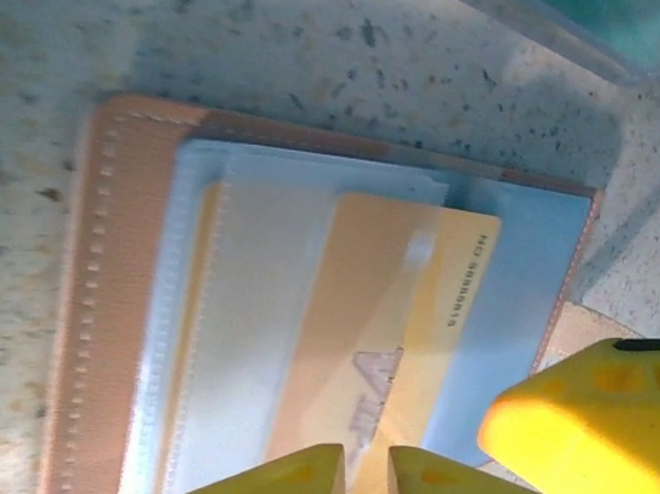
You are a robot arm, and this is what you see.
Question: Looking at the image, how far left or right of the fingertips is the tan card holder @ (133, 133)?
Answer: left by 1.4 inches

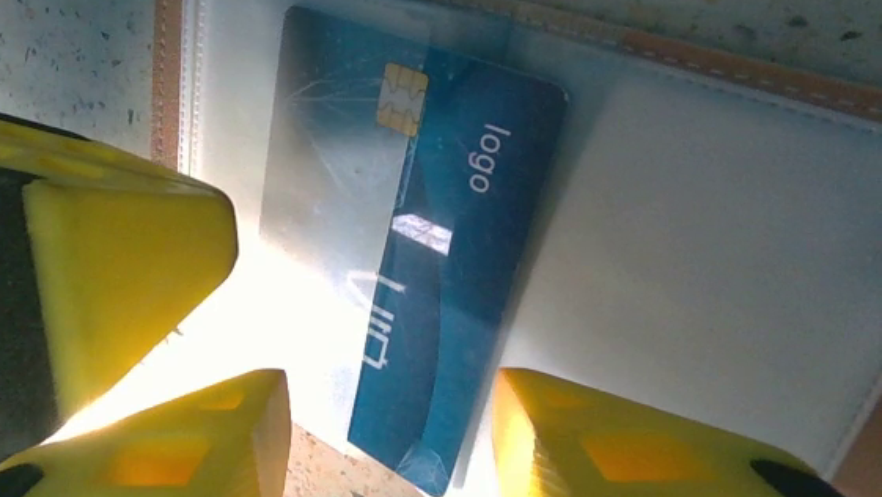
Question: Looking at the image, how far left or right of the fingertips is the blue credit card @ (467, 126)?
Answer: right by 0.5 inches

